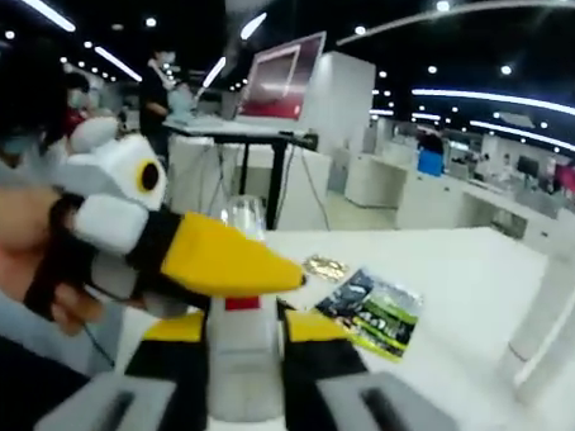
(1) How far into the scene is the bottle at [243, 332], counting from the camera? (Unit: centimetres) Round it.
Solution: Approximately 9 centimetres.
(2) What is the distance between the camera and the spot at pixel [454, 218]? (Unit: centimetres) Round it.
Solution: Estimated at 216 centimetres.
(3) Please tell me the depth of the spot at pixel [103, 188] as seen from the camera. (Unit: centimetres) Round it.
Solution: 13 centimetres or so.
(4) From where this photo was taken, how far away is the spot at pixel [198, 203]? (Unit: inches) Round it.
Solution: Its depth is about 67 inches.
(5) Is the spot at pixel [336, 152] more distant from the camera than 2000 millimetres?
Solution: Yes
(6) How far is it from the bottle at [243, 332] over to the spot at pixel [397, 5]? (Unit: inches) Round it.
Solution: approx 144 inches
